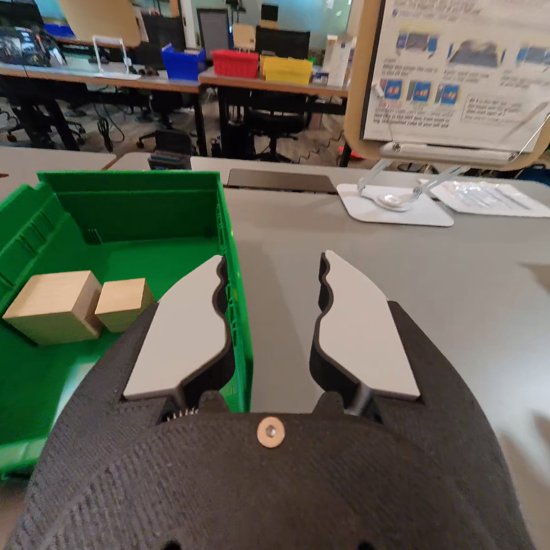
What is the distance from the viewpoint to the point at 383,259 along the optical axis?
1.244 feet

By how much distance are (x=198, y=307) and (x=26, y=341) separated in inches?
9.80

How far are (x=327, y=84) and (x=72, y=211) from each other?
179.6 cm

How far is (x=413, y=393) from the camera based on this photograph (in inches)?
2.38

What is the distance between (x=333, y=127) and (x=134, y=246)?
465.9cm

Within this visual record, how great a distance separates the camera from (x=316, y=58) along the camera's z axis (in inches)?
127.05

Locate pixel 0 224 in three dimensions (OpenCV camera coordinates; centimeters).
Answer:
(-25.9, -4.7, 21.8)

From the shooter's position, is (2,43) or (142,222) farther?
(2,43)

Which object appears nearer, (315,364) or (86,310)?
(315,364)

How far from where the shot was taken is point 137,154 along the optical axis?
1.960ft

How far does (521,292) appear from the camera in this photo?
0.350m

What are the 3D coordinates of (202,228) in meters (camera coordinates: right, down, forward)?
(-0.114, -0.073, 0.362)

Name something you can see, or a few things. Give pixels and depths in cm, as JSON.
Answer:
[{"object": "green bin", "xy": [131, 178], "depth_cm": 29.8}]

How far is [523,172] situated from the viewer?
237.9cm

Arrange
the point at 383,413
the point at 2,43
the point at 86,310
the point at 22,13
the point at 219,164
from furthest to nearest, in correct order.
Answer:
the point at 22,13 > the point at 2,43 > the point at 219,164 > the point at 86,310 > the point at 383,413

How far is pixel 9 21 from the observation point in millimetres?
1909

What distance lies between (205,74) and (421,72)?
1536 millimetres

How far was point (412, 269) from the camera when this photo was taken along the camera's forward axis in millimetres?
367
